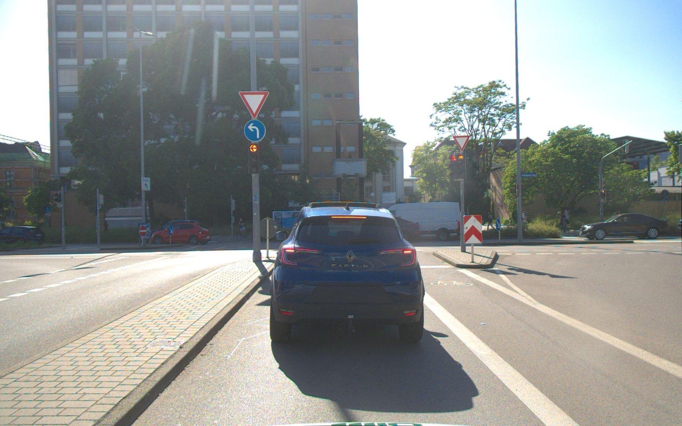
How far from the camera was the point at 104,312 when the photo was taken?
8.87 meters

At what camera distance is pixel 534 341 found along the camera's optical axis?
22.7 ft

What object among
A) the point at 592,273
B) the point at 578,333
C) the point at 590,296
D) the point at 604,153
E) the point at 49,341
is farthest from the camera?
the point at 604,153

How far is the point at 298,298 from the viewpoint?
6.15 metres

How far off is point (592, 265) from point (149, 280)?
11535 mm

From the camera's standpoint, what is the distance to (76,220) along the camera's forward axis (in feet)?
224

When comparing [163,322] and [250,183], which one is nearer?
[163,322]

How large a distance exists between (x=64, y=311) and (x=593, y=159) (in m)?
42.1

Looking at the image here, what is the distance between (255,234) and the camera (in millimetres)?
44349

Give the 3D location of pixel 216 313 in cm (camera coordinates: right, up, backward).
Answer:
(-179, -136, -792)

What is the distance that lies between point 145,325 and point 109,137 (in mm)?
49693

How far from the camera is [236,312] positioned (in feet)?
27.6

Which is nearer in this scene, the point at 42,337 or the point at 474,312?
the point at 42,337

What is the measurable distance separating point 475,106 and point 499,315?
208ft

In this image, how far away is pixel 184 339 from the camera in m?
6.23

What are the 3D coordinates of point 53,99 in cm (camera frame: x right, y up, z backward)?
(-4081, 1453, -7981)

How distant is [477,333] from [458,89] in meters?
67.6

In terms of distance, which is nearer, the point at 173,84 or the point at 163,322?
the point at 163,322

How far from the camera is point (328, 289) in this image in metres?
6.16

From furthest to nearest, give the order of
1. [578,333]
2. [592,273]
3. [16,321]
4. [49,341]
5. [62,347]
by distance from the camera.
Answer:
[592,273], [16,321], [578,333], [49,341], [62,347]

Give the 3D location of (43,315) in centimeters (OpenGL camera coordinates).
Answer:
(-461, -153, -872)

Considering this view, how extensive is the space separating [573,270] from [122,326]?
37.4ft

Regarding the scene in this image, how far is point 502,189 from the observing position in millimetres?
52465
